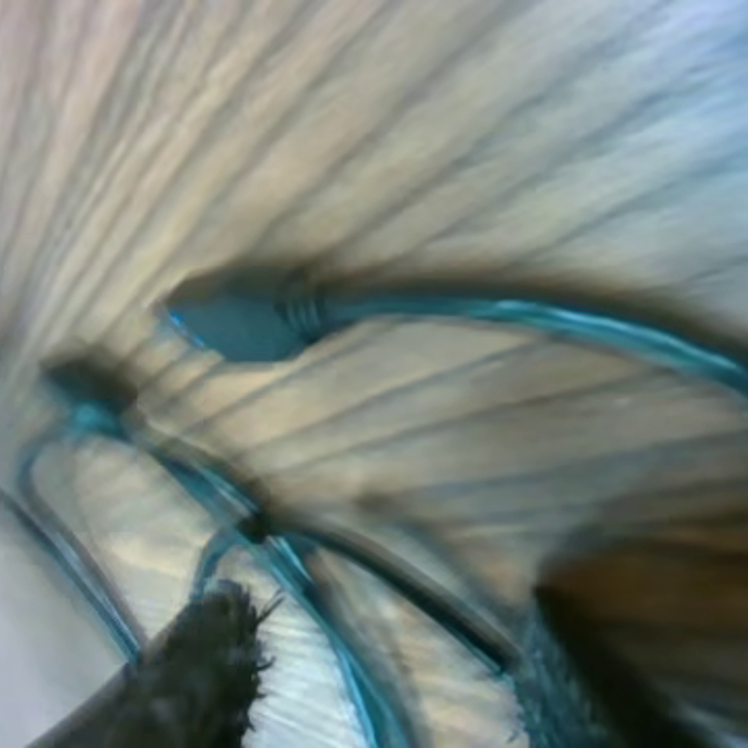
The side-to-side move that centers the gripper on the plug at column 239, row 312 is 3 cm to the left.
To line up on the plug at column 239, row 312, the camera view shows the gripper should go up.
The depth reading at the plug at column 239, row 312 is 11 cm.
